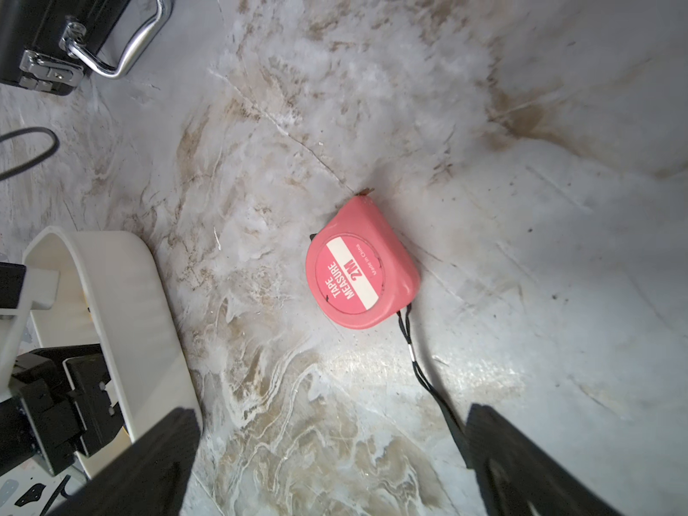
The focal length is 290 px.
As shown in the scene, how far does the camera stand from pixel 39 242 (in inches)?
10.19

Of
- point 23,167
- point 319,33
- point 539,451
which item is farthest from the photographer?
point 23,167

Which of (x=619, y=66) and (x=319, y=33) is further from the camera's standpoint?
(x=319, y=33)

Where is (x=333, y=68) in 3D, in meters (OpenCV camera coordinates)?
(-0.007, -0.100, 0.163)

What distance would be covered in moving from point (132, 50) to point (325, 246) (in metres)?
0.236

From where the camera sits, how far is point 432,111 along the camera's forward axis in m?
0.143

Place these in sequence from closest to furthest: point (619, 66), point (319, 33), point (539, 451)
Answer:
point (539, 451) → point (619, 66) → point (319, 33)

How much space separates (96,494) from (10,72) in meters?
0.372

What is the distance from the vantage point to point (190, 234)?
0.250m

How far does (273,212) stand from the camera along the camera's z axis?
0.202 metres

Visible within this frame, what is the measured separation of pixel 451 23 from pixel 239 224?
0.564 feet

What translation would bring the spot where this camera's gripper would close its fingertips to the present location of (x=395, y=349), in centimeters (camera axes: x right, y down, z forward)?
(3.3, 0.1, 8.0)

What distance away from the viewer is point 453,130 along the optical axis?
0.461ft

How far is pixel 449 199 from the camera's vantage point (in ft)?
0.481

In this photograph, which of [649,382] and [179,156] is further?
[179,156]

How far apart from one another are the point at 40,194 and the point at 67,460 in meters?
0.375

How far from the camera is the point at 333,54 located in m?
0.161

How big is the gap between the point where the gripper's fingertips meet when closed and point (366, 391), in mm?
102

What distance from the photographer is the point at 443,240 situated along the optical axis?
15.1 centimetres

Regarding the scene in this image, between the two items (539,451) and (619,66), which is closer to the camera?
(539,451)

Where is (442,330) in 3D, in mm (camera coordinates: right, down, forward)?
(53, 37, 160)

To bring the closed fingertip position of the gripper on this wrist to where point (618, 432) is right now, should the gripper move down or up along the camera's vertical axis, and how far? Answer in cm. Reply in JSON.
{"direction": "down", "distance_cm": 2.1}

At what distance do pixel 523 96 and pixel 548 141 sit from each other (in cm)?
2.1

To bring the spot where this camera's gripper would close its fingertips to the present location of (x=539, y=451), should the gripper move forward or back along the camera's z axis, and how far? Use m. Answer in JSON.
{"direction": "back", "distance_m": 0.021}

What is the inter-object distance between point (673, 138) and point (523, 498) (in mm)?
126

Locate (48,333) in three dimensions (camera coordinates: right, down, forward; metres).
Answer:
(-0.322, 0.077, 0.304)

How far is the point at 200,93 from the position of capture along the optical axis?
0.705 ft
